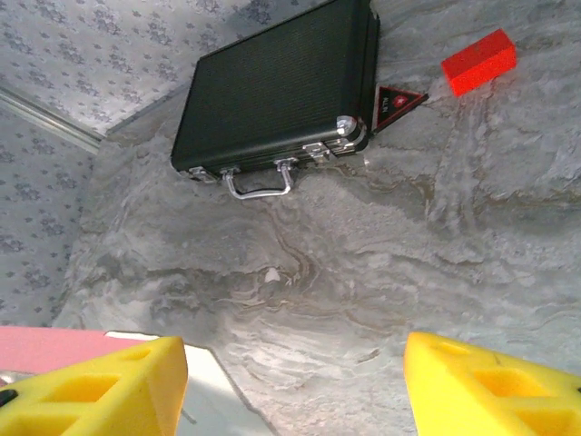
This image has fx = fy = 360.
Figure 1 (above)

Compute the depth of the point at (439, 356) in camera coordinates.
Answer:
About 7.6 cm.
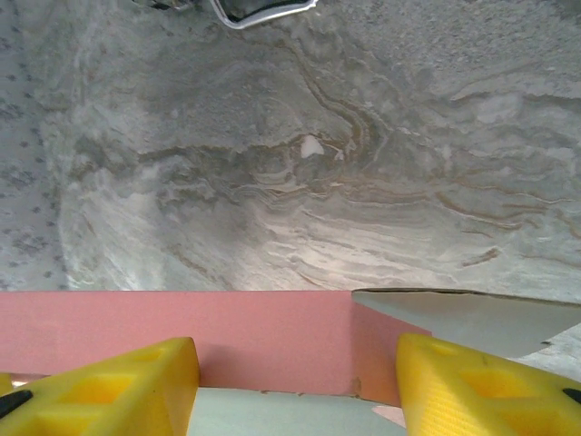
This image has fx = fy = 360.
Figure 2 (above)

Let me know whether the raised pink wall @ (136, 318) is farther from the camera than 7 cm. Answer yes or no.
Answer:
Yes.
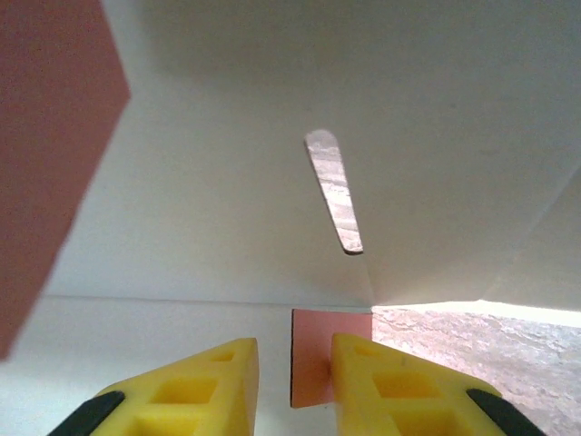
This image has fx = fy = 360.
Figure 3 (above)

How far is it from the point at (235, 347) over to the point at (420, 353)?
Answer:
About 14.0 cm.
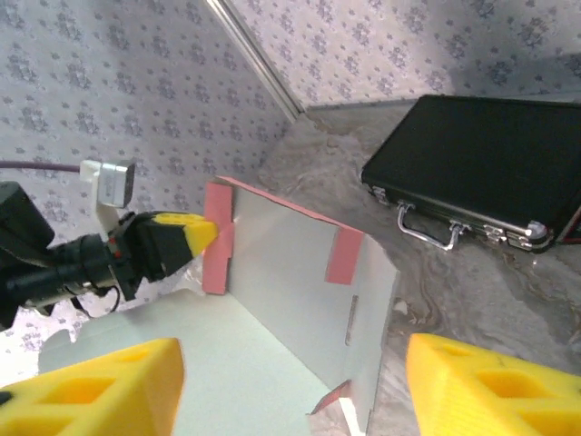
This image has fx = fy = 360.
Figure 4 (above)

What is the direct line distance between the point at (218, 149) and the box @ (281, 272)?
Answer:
About 66.2 cm.
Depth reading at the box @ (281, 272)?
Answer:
About 30.7 cm.
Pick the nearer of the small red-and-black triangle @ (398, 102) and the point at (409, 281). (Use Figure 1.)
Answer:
The point at (409, 281).
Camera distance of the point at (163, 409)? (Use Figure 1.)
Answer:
About 8.0 cm.
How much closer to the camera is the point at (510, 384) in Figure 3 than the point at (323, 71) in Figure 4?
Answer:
68.5 cm.
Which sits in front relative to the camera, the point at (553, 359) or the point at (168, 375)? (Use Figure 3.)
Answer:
The point at (168, 375).
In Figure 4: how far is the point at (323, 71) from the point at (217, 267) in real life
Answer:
About 63.9 cm.
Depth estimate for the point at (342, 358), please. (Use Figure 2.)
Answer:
About 8.8 cm.
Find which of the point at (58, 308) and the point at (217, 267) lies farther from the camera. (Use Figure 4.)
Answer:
The point at (58, 308).
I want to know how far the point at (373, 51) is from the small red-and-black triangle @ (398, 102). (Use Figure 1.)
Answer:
About 7.8 cm.
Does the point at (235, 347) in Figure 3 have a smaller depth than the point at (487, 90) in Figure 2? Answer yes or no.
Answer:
Yes.
